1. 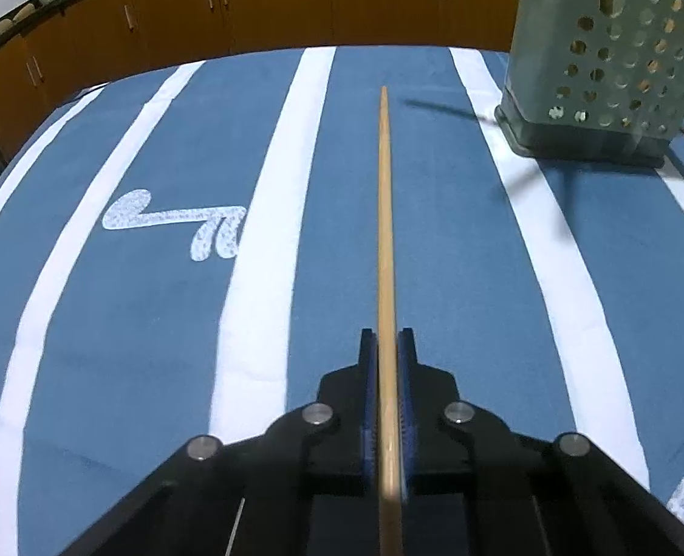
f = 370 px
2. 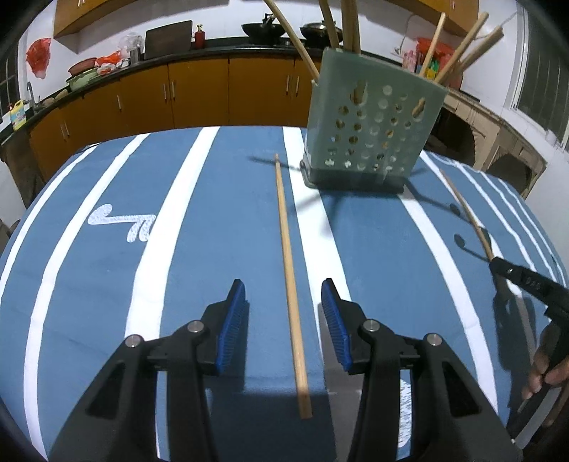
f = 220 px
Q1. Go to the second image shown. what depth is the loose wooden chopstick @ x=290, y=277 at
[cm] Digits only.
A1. 15.3

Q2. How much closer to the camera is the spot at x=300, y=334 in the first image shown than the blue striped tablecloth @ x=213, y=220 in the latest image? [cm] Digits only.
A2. 4.4

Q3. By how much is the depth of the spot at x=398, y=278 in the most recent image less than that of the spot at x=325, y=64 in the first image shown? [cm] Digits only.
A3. 11.3

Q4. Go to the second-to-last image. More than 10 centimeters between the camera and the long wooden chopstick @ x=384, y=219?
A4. yes

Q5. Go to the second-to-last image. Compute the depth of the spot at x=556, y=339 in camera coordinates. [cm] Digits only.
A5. 12.8

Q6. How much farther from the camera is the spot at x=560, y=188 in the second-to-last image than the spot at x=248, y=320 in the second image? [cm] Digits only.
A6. 4.7

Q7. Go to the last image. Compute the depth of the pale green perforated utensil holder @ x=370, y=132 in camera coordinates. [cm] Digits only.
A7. 18.0

